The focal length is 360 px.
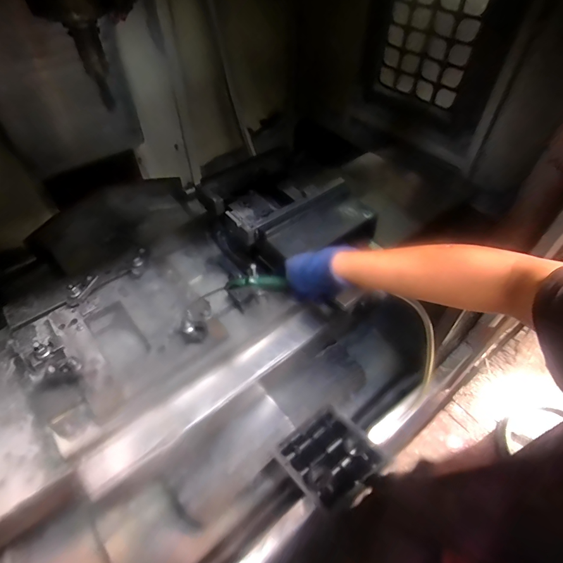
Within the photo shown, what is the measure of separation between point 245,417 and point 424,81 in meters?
1.549

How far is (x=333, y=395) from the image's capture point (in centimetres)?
112.7

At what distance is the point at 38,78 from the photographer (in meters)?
1.337

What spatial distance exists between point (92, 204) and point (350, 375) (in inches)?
50.95

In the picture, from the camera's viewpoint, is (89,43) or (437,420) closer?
(89,43)

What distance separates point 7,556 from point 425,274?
4.034 ft

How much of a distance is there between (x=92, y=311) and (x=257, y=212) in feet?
1.695

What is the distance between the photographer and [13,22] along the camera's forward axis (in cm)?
122.8

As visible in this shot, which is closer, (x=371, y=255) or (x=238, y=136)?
(x=371, y=255)

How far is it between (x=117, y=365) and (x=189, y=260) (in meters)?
0.350

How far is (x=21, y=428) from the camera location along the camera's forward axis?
78.5 cm

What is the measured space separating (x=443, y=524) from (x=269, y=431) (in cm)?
75.0

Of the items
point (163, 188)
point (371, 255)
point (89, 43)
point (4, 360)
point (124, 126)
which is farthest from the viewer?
point (163, 188)

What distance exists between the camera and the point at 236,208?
105.1cm

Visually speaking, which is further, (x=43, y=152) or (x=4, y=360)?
(x=43, y=152)

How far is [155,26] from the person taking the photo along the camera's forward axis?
4.449 feet

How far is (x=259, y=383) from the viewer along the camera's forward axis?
1011mm

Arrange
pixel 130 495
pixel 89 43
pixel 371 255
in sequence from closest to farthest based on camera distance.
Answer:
pixel 371 255 → pixel 89 43 → pixel 130 495

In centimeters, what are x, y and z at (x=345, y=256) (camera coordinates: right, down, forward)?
(8.2, -3.2, 45.7)

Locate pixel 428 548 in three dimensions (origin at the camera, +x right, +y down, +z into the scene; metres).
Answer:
(0.129, 0.234, 0.313)

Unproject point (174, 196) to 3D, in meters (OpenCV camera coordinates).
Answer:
(-0.539, -0.430, 1.809)

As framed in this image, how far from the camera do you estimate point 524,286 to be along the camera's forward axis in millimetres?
365

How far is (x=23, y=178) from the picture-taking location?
140.2 cm
